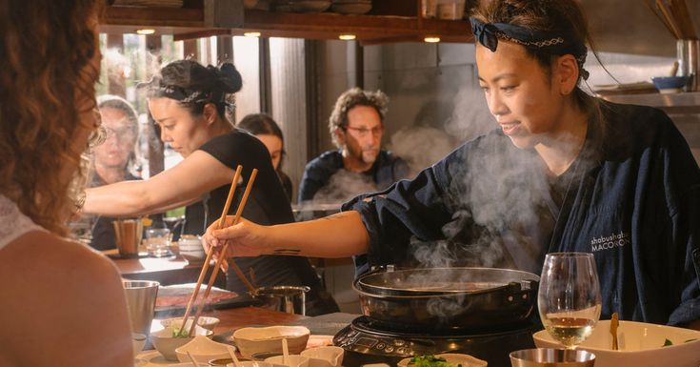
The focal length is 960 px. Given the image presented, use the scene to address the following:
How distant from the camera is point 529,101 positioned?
245cm

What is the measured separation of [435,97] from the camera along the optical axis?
741 centimetres

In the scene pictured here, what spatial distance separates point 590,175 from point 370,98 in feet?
14.6

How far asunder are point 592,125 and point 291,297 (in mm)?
1053

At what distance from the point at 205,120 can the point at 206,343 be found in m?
2.07

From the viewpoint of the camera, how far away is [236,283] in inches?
141

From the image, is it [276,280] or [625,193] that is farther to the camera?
[276,280]

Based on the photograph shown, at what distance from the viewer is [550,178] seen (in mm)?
2549

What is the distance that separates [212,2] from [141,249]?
4.55ft

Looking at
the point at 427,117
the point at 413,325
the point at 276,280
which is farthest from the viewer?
the point at 427,117

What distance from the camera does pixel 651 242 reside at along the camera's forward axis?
7.68ft

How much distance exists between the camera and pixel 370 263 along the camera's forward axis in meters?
2.77

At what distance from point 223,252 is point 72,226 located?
2172mm

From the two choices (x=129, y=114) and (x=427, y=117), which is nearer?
(x=129, y=114)

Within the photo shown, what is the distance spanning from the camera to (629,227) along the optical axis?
7.80ft

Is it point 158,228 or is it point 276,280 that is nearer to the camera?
point 276,280

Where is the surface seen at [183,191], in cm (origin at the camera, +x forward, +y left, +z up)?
(383, 66, -3)

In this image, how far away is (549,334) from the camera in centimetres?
177

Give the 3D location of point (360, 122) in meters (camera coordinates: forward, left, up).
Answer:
(6.69, -0.07, 0.42)

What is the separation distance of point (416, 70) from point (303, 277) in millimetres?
4211

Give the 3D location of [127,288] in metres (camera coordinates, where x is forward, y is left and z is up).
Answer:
(2.29, 0.53, -0.25)

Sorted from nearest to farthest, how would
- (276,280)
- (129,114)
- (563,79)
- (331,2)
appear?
(563,79)
(276,280)
(331,2)
(129,114)

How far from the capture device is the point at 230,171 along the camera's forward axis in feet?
12.4
